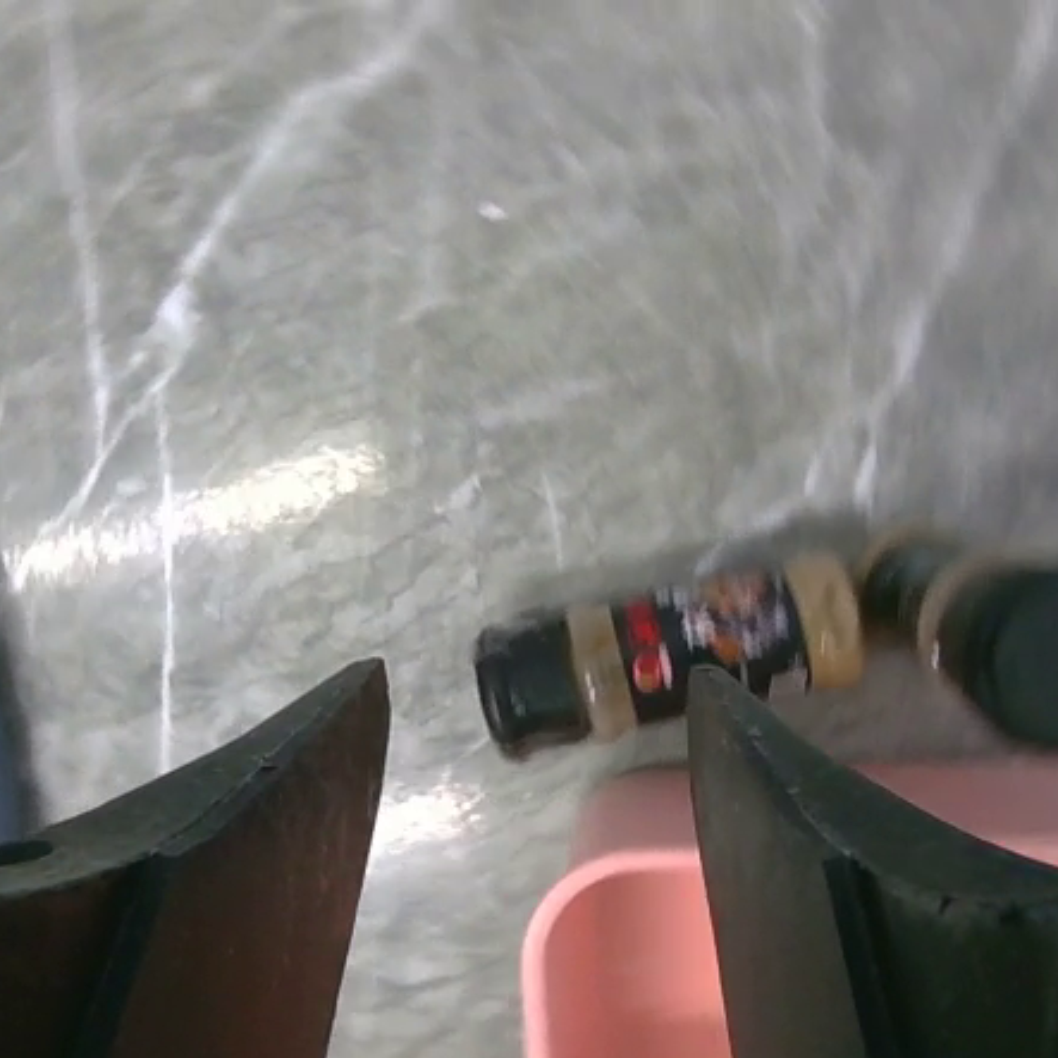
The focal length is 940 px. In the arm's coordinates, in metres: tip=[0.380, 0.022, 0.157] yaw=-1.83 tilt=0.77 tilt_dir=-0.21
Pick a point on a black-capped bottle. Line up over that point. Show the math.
Black-capped bottle: pixel (586, 669)
Spot straight below the gripper: (575, 578)
Gap right in the picture: about 0.004 m
Gap up in the picture: about -0.021 m
Picture right, in the arm's axes = (cos(yaw), sin(yaw)) = (cos(-1.83), sin(-1.83)) = (-0.256, -0.967)
Picture up, in the arm's axes = (-sin(yaw), cos(yaw)) = (0.967, -0.256)
Move = gap right * picture right + gap up * picture up = 0.004 * (-0.256, -0.967) + (-0.021) * (0.967, -0.256) = (-0.021, 0.002) m
New position = tip + move = (0.380, 0.022) + (-0.021, 0.002) = (0.359, 0.024) m
Length of the move = sqrt((-0.021)^2 + 0.002^2) = 0.021 m
Lined up before moving (within 0.02 m)? 0.021 >= 0.02, so no
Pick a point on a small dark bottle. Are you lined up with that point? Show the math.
Small dark bottle: pixel (1054, 650)
Spot straight below the gripper: (575, 578)
Gap right in the picture: about 0.099 m
Gap up in the picture: about -0.002 m
Picture right, in the arm's axes = (cos(yaw), sin(yaw)) = (cos(-1.83), sin(-1.83)) = (-0.256, -0.967)
Picture up, in the arm's axes = (-sin(yaw), cos(yaw)) = (0.967, -0.256)
Move = gap right * picture right + gap up * picture up = 0.099 * (-0.256, -0.967) + (-0.002) * (0.967, -0.256) = (-0.027, -0.095) m
New position = tip + move = (0.380, 0.022) + (-0.027, -0.095) = (0.353, -0.073) m
Length of the move = sqrt((-0.027)^2 + (-0.095)^2) = 0.099 m
Lined up (within 0.02 m)? 0.099 >= 0.02, so no
